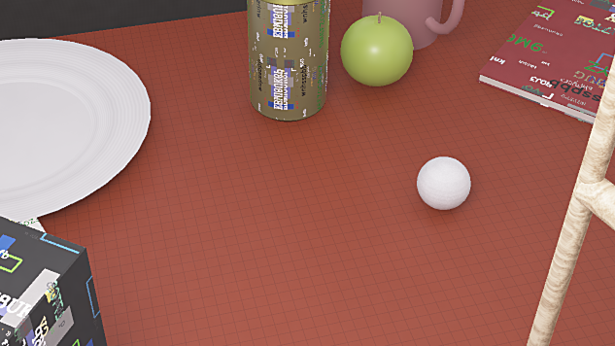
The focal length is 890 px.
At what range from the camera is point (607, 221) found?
0.327 meters

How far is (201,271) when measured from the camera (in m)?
0.628

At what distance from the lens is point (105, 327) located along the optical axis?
0.591m

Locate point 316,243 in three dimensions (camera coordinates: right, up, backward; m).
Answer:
(0.006, -0.051, -0.650)

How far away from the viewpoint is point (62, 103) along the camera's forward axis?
2.486 ft

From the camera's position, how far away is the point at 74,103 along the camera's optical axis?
758 millimetres

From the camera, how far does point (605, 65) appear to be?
80.3 centimetres

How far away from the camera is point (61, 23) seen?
104.8cm

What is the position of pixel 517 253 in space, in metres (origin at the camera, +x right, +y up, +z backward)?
(0.151, -0.058, -0.647)

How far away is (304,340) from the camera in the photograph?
587mm

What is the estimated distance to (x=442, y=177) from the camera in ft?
2.138

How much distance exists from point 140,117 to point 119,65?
0.076 metres

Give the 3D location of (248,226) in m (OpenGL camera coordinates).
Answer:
(-0.044, -0.040, -0.661)
